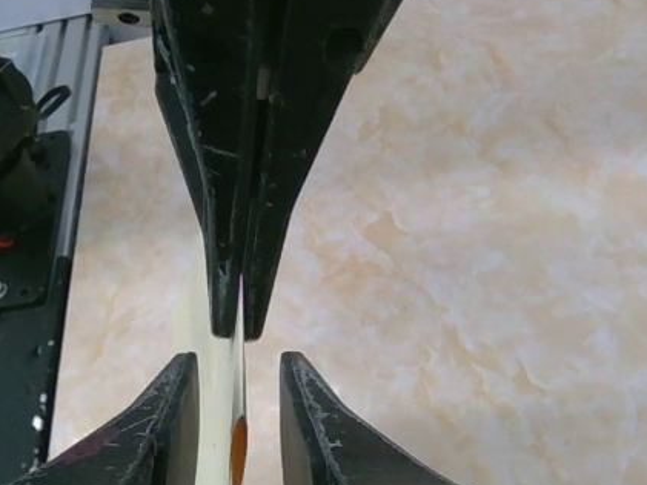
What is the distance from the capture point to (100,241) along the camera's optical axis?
1.716ft

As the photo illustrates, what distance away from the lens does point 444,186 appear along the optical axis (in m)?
0.52

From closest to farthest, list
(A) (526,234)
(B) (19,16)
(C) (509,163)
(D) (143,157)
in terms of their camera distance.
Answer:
(A) (526,234) → (C) (509,163) → (D) (143,157) → (B) (19,16)

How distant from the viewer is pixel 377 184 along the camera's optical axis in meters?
0.53

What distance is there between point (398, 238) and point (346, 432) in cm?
40.0

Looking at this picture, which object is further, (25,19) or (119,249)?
(25,19)

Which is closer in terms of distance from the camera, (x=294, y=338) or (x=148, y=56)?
(x=294, y=338)

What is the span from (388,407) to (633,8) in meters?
0.46

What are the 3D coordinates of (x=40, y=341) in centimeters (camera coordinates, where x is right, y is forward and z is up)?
(-20.6, 46.2, -7.2)

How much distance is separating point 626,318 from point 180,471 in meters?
0.39

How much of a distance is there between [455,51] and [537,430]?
1.205ft

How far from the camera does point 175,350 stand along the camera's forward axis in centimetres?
45.0

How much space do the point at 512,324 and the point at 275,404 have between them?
16.1 centimetres

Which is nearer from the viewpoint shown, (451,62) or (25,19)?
(451,62)

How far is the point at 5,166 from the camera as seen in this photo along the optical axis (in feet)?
1.58

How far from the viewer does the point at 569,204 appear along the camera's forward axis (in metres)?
0.50

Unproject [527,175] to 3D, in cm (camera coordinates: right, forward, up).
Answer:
(15.2, 52.0, 5.0)

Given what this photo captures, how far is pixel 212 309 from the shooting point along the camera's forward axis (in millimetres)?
164

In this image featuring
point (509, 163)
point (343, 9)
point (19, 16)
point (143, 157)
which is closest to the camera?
point (343, 9)

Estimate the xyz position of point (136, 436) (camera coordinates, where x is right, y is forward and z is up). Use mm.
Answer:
(-27, 92, -28)

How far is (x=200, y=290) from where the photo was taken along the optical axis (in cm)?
47.1

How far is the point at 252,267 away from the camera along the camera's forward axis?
158 millimetres

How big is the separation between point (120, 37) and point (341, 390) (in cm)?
53.9
